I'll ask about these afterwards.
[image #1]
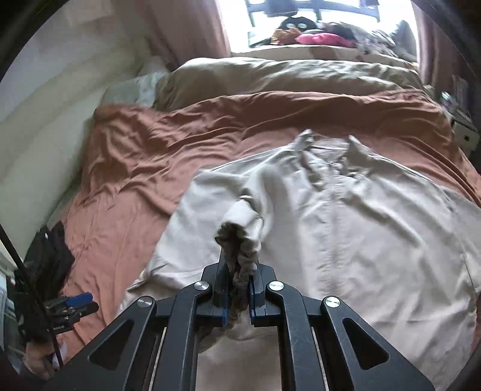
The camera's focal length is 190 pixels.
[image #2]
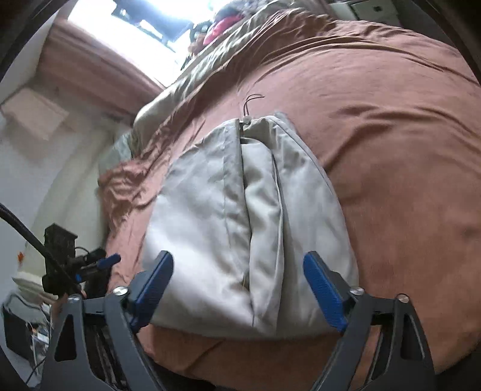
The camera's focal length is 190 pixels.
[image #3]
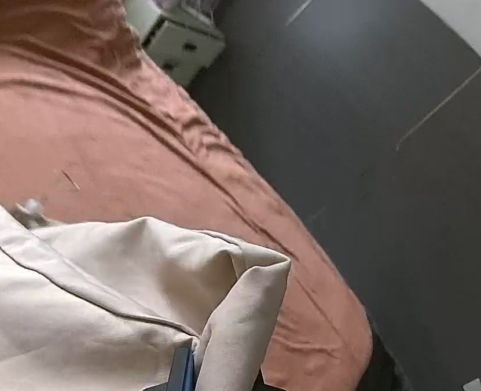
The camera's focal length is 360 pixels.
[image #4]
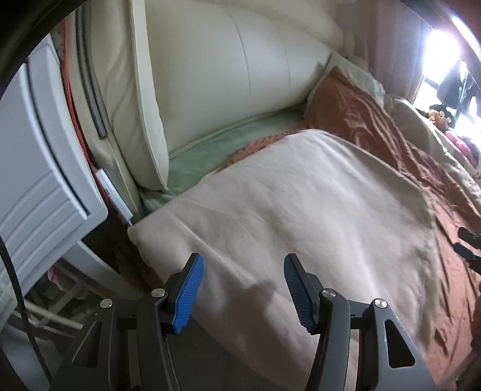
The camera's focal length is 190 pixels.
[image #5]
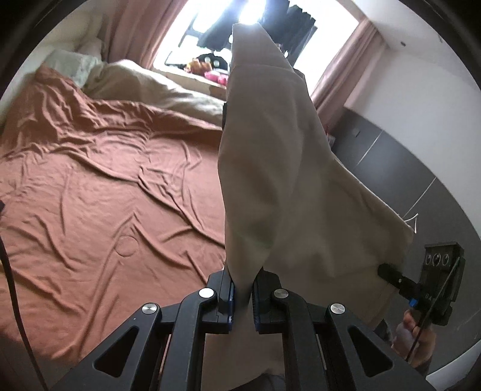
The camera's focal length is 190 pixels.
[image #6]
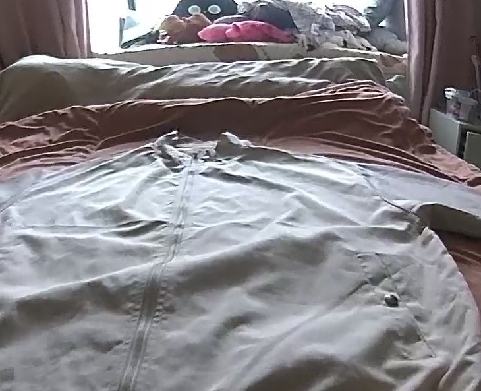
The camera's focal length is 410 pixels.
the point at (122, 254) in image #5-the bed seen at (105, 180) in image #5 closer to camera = The point at (122, 254) in image #5
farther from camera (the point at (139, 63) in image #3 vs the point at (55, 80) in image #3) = The point at (139, 63) in image #3
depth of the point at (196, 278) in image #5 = 33.5 cm
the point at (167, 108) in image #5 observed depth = 84.0 cm
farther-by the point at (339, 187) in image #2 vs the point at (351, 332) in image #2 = 14.1 cm
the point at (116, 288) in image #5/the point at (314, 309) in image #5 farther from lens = The point at (116, 288) in image #5
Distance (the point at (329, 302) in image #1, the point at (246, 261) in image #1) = 4.3 cm
